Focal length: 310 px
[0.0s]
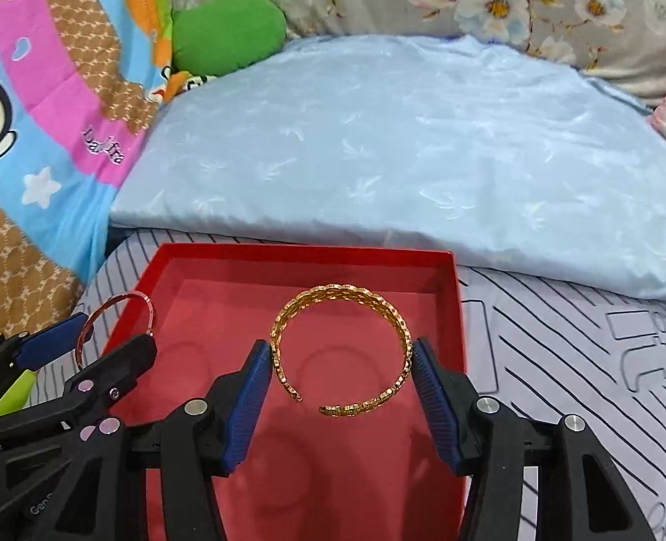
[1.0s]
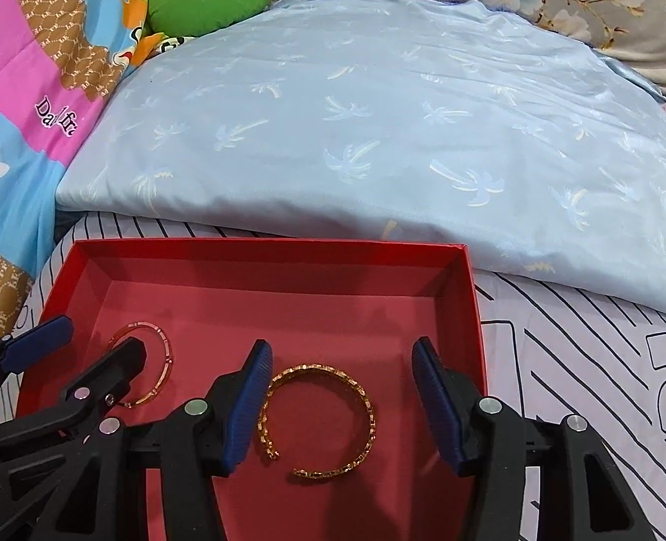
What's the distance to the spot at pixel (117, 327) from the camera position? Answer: 17 centimetres
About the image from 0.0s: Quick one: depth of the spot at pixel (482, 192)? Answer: 26 centimetres
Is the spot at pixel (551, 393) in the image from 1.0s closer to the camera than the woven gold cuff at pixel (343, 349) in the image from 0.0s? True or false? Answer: True
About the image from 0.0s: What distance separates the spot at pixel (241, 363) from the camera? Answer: 22 centimetres
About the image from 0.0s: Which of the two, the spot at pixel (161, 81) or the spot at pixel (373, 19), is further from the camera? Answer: The spot at pixel (373, 19)
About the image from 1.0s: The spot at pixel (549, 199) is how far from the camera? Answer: 17 centimetres
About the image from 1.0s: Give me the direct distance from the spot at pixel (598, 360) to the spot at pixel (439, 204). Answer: 15 centimetres
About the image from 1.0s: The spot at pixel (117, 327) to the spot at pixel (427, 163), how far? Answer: 24 centimetres
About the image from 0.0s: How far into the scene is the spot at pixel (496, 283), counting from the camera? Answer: 23 centimetres
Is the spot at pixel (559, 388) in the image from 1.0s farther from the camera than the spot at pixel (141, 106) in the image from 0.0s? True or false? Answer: False
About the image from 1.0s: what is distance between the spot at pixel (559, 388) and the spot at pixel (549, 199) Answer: 12 centimetres
